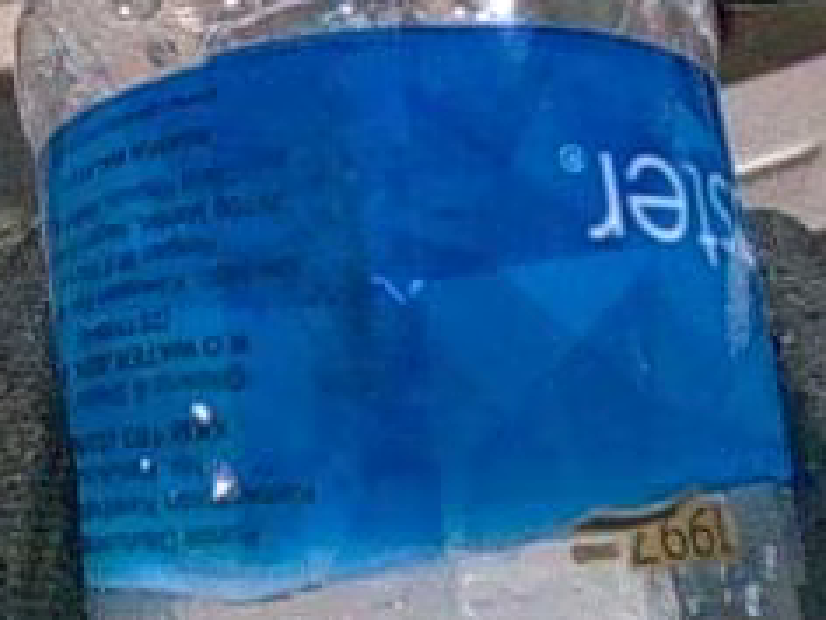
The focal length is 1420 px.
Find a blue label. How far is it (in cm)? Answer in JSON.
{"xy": [407, 292], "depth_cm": 6.8}
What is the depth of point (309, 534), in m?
0.067
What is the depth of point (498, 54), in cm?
7.1
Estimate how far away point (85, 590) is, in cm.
7.3
